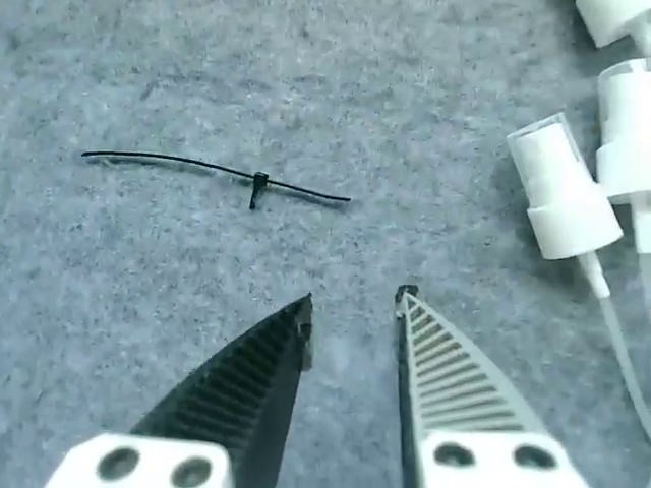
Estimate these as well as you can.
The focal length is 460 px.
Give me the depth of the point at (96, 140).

~0.188 metres

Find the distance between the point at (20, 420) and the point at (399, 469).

~0.149 metres

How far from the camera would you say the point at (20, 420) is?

~0.183 metres

